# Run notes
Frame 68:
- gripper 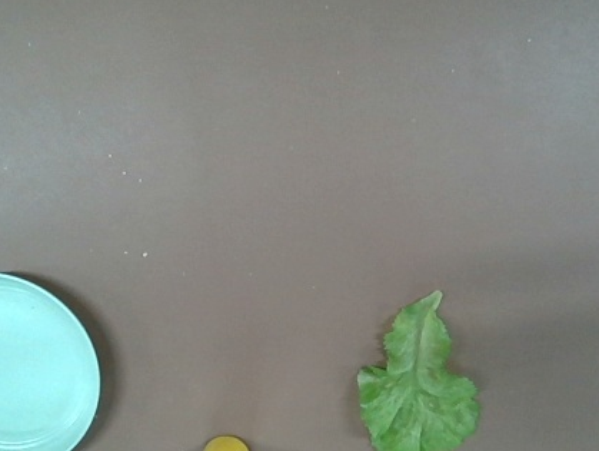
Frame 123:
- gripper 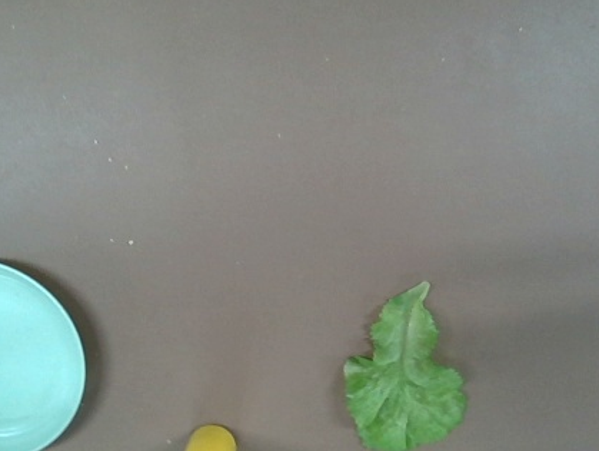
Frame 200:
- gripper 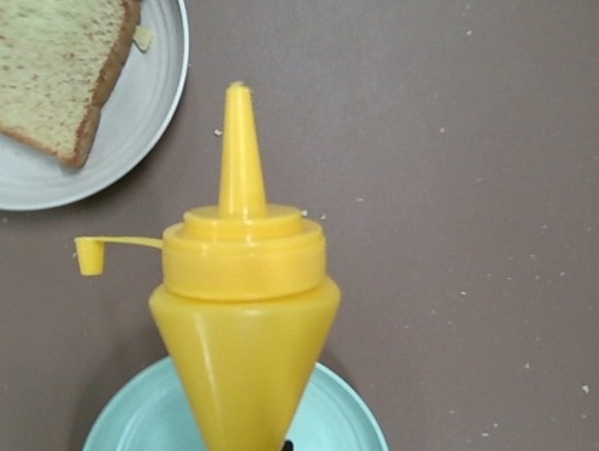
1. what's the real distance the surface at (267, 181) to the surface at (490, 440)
~23.5 cm
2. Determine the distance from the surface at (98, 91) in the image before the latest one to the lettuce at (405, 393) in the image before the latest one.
~39.9 cm
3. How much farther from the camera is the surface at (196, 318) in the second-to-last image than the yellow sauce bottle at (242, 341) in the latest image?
41.3 cm
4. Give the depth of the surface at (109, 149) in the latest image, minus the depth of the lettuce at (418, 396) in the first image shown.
-17.1 cm
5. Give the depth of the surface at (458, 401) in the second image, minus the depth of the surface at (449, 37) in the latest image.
14.5 cm
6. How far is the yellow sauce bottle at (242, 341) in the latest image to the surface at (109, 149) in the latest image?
~27.4 cm
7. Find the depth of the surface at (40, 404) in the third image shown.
~34.8 cm
